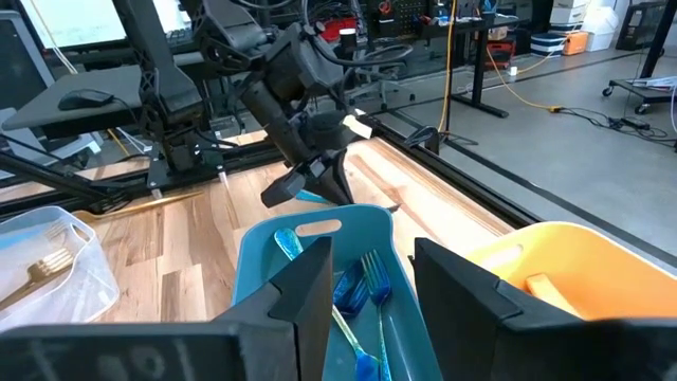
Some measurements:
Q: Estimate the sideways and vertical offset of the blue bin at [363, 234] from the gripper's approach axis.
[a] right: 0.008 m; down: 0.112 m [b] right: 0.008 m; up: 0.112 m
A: a
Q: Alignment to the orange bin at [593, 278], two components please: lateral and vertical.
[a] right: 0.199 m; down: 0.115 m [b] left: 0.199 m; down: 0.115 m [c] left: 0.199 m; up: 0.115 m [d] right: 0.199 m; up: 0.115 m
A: a
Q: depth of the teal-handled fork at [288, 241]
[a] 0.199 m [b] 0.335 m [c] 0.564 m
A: b
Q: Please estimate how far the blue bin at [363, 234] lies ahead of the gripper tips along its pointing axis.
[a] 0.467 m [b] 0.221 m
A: b
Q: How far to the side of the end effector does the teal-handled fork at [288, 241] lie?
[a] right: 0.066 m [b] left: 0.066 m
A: b
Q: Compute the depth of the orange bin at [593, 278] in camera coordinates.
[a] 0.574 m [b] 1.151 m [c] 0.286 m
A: c
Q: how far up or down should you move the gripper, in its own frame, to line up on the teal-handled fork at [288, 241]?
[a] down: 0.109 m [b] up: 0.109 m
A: a
